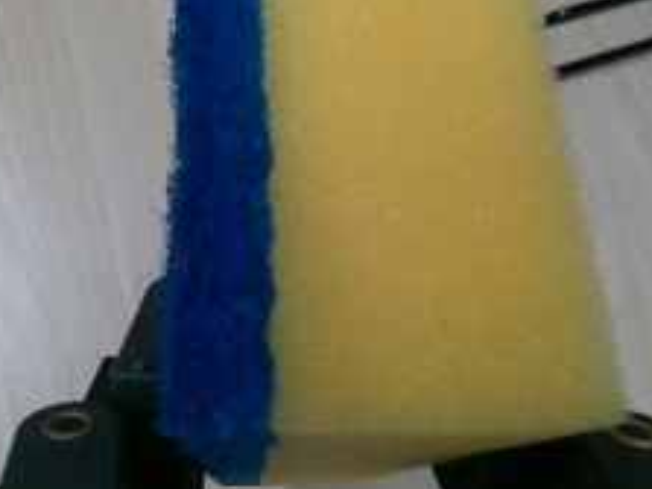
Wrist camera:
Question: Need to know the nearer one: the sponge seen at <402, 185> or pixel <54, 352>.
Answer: sponge seen at <402, 185>

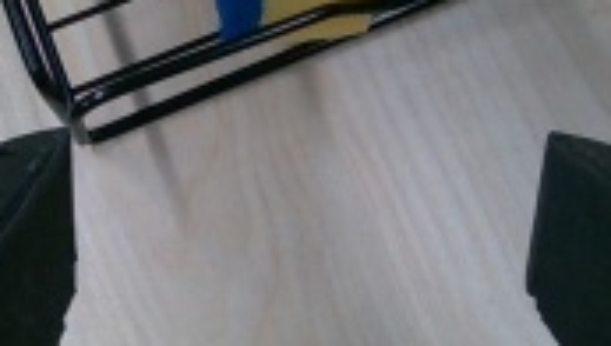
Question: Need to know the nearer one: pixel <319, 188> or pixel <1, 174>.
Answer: pixel <1, 174>

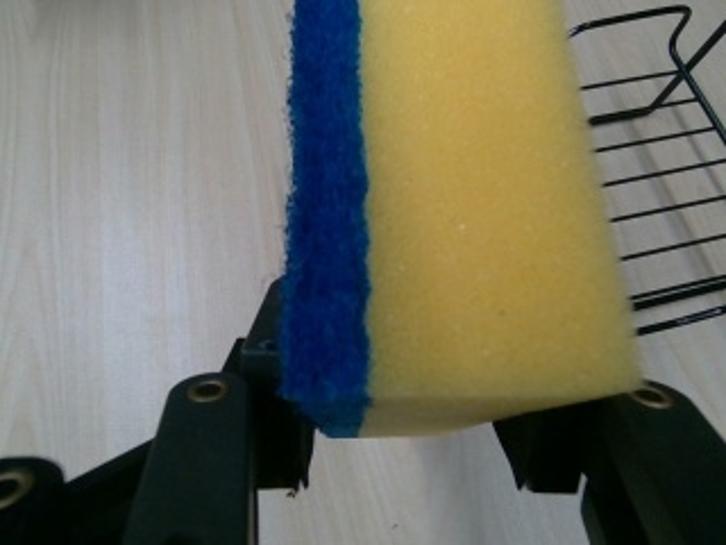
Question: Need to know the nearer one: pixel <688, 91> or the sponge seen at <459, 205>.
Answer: sponge seen at <459, 205>

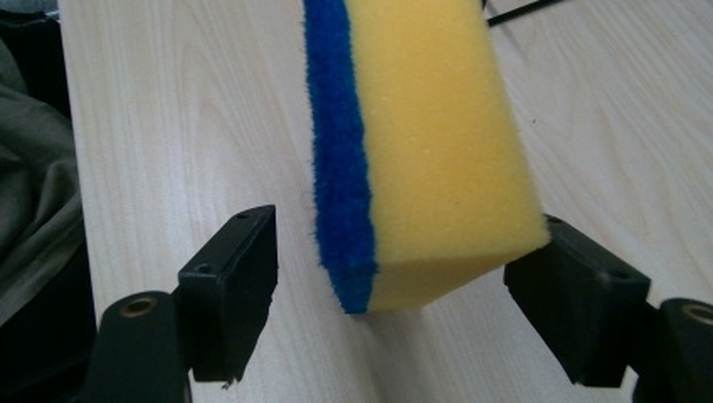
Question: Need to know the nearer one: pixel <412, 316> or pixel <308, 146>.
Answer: pixel <412, 316>

